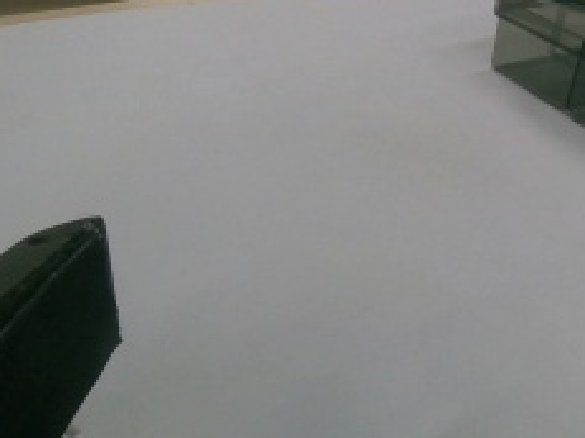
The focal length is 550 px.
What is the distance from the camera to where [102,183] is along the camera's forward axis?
0.791 feet

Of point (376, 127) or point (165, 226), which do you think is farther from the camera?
point (376, 127)

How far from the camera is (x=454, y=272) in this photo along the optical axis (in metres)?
0.193

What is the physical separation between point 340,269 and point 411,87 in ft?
0.490

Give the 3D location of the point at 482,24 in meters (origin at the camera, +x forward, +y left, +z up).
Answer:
(0.372, -0.133, 0.137)

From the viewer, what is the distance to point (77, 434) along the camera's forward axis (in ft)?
0.502

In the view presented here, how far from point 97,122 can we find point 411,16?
23.3cm

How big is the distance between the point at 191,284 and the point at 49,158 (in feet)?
0.365

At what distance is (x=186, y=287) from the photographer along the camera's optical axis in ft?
0.632

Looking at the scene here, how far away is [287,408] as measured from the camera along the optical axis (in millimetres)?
156

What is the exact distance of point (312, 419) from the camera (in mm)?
153

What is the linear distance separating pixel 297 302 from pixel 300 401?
36 millimetres

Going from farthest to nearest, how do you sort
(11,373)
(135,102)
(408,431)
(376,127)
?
1. (135,102)
2. (376,127)
3. (408,431)
4. (11,373)

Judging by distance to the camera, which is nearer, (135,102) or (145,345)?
(145,345)

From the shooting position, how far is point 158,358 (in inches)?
6.72

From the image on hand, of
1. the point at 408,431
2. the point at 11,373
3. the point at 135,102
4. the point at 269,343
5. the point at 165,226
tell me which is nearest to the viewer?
the point at 11,373

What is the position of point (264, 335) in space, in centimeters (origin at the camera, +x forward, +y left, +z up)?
(17.6, 0.8, -3.7)

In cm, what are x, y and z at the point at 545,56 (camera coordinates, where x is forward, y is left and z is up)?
(27.1, -13.0, 8.3)

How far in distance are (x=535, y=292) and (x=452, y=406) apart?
0.056 m

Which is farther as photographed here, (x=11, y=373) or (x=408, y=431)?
(x=408, y=431)

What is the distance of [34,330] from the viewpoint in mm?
69

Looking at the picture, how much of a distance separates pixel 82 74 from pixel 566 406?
0.969 ft

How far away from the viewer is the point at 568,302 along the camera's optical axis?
180 millimetres
